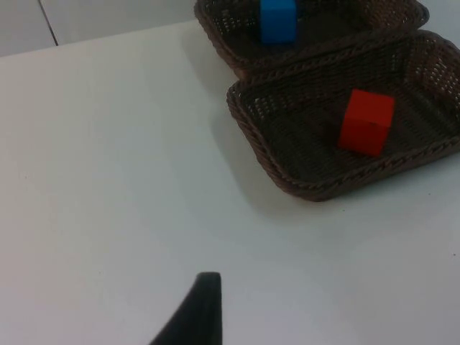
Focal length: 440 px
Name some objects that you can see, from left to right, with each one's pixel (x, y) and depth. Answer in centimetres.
- brown wicker basket: [232, 26]; 67.6 cm
- blue cube: [278, 18]; 62.7 cm
- brown wicker basket: [291, 116]; 56.1 cm
- red cube: [367, 121]; 47.9 cm

